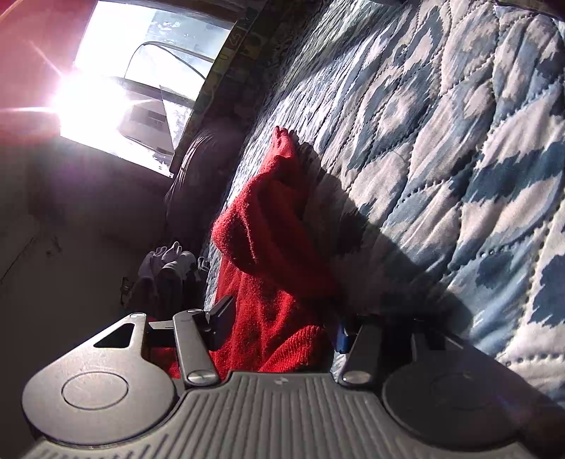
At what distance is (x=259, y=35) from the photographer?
1322 millimetres

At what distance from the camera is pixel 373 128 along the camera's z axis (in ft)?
0.534

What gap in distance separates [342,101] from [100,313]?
228.4 centimetres

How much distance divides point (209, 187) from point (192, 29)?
1.168 meters

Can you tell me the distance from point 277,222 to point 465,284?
113 millimetres

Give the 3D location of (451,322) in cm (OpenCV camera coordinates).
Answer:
(6.0, 2.9, 7.4)

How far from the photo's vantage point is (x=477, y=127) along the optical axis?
0.266 feet

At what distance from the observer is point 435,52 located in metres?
0.113

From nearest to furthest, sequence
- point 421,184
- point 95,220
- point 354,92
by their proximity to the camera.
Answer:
point 421,184, point 354,92, point 95,220

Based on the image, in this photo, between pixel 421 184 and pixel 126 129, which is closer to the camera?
pixel 421 184

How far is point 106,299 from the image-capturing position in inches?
72.41

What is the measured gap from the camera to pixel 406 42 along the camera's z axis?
5.84 inches

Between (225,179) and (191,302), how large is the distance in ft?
2.713

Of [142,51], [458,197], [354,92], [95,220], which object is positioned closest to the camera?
[458,197]

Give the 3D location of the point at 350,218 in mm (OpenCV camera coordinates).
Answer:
(43, -12, 157)

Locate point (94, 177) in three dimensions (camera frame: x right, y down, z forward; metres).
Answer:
(-1.667, -0.556, 1.902)

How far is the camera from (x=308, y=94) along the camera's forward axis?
403mm

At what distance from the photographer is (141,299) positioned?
2.169 ft

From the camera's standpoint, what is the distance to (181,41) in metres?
1.337

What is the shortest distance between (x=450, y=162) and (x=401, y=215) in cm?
3.5

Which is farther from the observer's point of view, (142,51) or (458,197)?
(142,51)

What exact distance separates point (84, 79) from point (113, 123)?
1.719 ft
